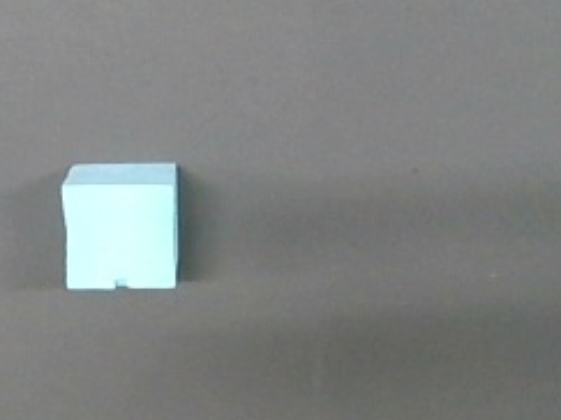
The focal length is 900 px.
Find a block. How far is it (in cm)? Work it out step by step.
Position in the image: (116, 204)
Edge pixels: (66, 228), (177, 225)
Apparent span = √((177 - 66)² + (228 - 225)²) = 111 px
Actual span ≈ 6.0 cm
Distance = focal length · actual span / apparent span = 900 · 6.0 / 111 = 48.6 cm
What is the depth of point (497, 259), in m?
0.554
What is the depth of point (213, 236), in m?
0.551
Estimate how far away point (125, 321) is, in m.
0.567
